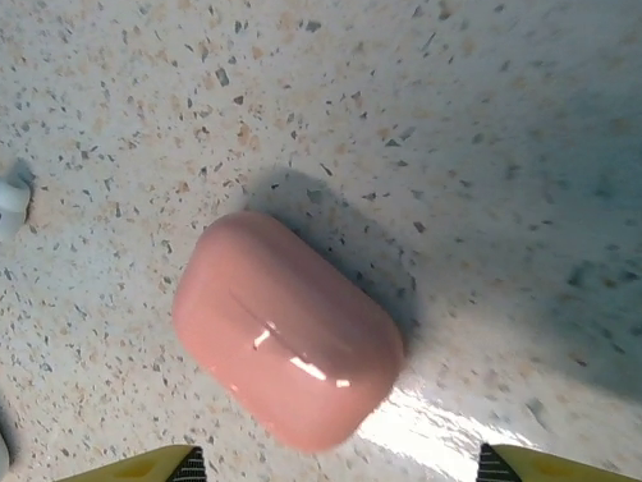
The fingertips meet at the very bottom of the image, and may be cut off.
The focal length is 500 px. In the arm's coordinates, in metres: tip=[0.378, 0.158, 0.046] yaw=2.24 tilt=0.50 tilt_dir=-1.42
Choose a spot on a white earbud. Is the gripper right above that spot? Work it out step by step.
White earbud: at (0, 209)
Where the gripper would land: (404, 391)
Offset right in the image ≈ -0.138 m
Offset up in the image ≈ 0.044 m
Image right, in the arm's axes = (cos(yaw), sin(yaw)) = (cos(2.24), sin(2.24)) = (-0.620, 0.784)
Image up, in the arm's axes = (-sin(yaw), cos(yaw)) = (-0.784, -0.620)
Move = offset right × image right + offset up × image up = -0.138 × (-0.620, 0.784) + 0.044 × (-0.784, -0.620) = (0.051, -0.135) m
New position = tip + move = (0.378, 0.158) + (0.051, -0.135) = (0.429, 0.023) m
Distance to move = √(0.051² + (-0.135)²) = 0.144 m
Lined up (within 0.02 m)? 0.144 ≥ 0.02, so no
